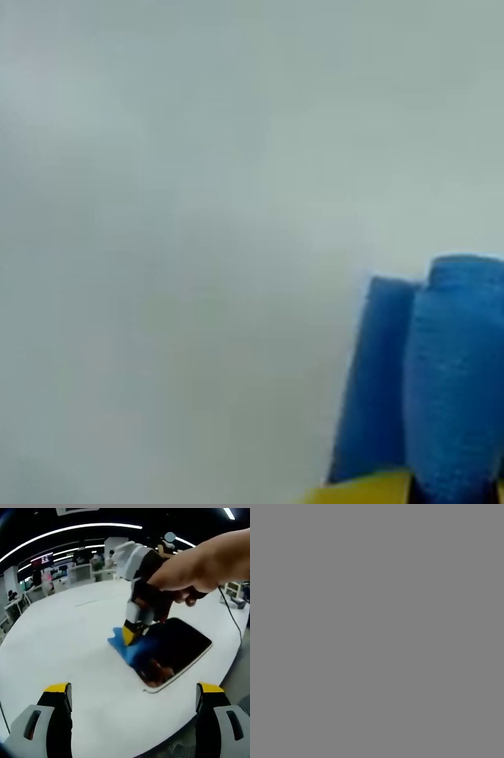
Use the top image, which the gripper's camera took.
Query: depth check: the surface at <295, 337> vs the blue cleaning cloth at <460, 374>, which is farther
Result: the surface at <295, 337>
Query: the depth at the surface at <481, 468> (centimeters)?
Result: 9.1 cm
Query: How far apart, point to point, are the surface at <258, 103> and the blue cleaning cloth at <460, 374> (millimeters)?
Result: 130 mm
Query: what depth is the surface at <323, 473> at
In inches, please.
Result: 6.0 in
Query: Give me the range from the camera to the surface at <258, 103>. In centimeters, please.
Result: 19.5 cm
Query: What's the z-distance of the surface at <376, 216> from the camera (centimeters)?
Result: 15.9 cm
